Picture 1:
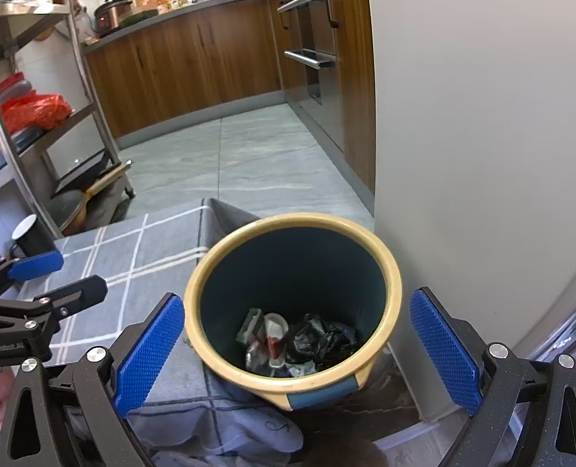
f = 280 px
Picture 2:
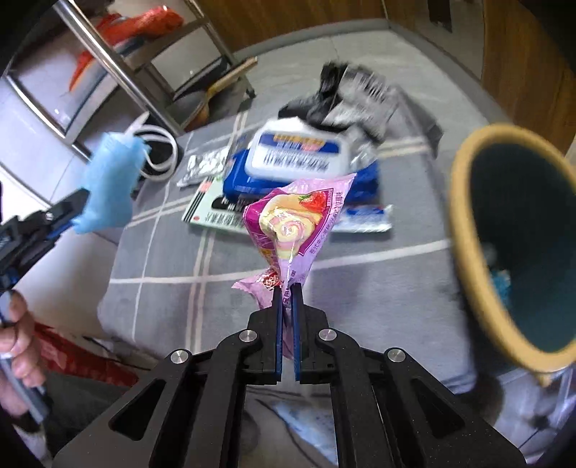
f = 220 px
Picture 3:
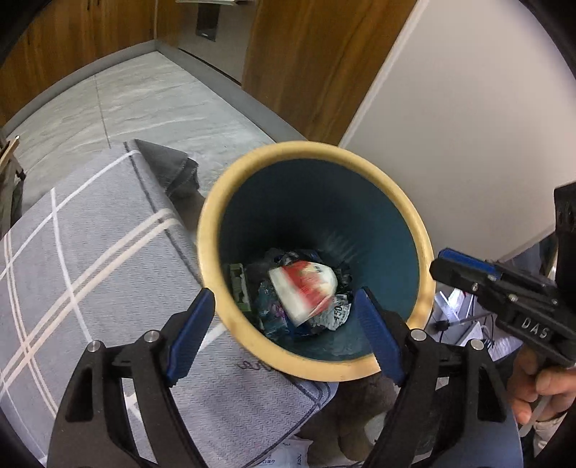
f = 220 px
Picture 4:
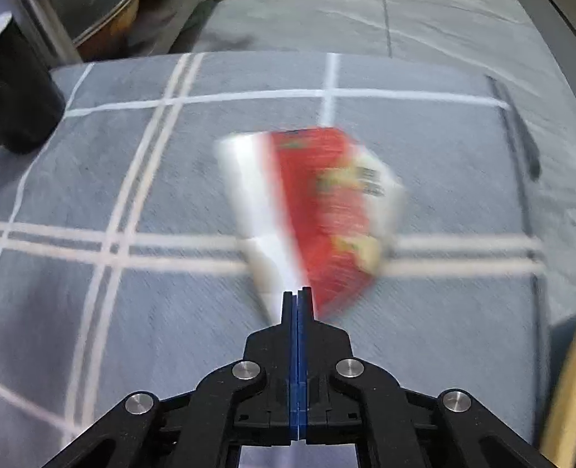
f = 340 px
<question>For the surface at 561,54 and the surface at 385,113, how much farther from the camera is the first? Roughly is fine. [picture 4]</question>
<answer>The surface at 561,54 is farther by 13 in.</answer>
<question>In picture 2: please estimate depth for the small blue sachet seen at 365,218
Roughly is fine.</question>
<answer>Around 7 in.</answer>
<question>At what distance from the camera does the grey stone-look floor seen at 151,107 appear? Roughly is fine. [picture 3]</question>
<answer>Roughly 24 in.</answer>
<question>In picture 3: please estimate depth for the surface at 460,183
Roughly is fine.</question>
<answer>That's 8 in.</answer>
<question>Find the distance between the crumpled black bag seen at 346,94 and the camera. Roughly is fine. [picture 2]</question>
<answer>It's about 8 in away.</answer>
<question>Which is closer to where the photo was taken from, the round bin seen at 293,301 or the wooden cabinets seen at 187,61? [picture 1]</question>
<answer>The round bin is closer to the camera.</answer>
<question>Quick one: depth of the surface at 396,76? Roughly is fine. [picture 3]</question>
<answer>Somewhere near 8 in.</answer>
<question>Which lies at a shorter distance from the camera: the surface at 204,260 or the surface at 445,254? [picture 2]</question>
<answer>The nearer one is the surface at 445,254.</answer>
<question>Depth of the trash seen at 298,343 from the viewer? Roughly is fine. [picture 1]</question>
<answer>About 16 in.</answer>
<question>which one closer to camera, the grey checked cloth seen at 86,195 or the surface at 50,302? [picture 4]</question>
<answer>It looks like the surface at 50,302 is nearer.</answer>
